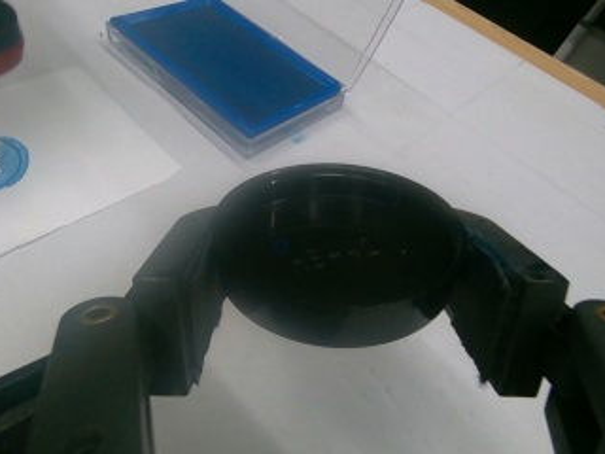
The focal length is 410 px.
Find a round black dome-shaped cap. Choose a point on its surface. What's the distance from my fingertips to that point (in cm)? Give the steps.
Where the fingertips would meet: at (330, 250), depth ≈ 11.2 cm
Round black dome-shaped cap: at (339, 237), depth ≈ 11.1 cm
Forward = object depth - fingertip depth = 11.1 - 11.2 = -0.1 cm
Right of the fingertips ≈ 0.2 cm
Down from the fingertips ≈ -0.4 cm
Distance = √(forward² + right² + down²) = √((-0.1)² + 0.2² + (-0.4)²) = 0.5 cm
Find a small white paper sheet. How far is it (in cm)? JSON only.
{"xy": [21, 156], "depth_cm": 20.1}
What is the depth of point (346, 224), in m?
0.12
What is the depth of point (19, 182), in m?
0.19
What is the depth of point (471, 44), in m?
0.38
